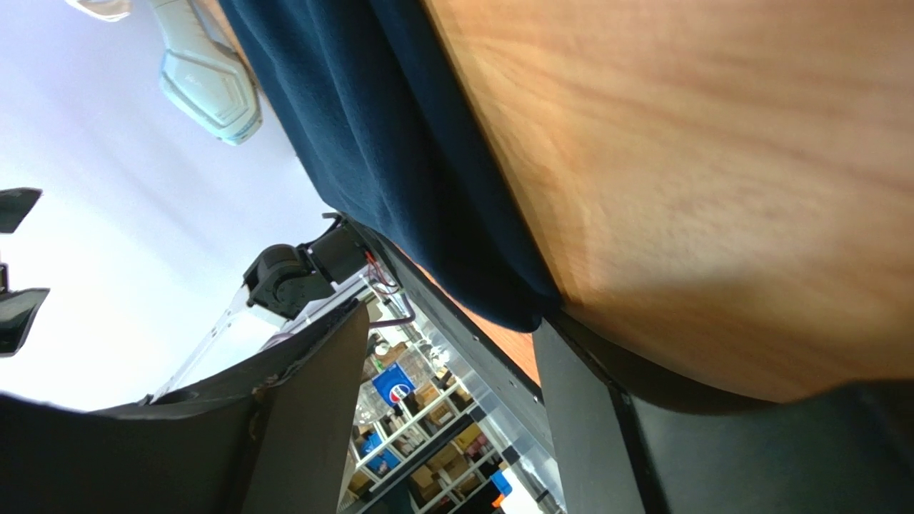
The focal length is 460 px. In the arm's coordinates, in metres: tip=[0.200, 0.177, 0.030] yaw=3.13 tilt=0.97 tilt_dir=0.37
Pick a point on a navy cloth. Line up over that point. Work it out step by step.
Navy cloth: pixel (347, 58)
Going straight down, the gripper lands at: (505, 267)
Offset right in the image ~ -0.047 m
Offset up in the image ~ 0.064 m
Image right, in the arm's axes = (cos(yaw), sin(yaw)) = (cos(3.13), sin(3.13)) = (-1.000, 0.012)
Image up, in the arm's axes = (-sin(yaw), cos(yaw)) = (-0.012, -1.000)
Move = offset right * image right + offset up * image up = -0.047 * (-1.000, 0.012) + 0.064 * (-0.012, -1.000) = (0.046, -0.065) m
Goal = tip + move = (0.200, 0.177) + (0.046, -0.065) = (0.246, 0.112) m
Length of the move = sqrt(0.046**2 + (-0.065)**2) = 0.080 m
Lined up to begin with (within 0.02 m)? 0.080 >= 0.02, so no
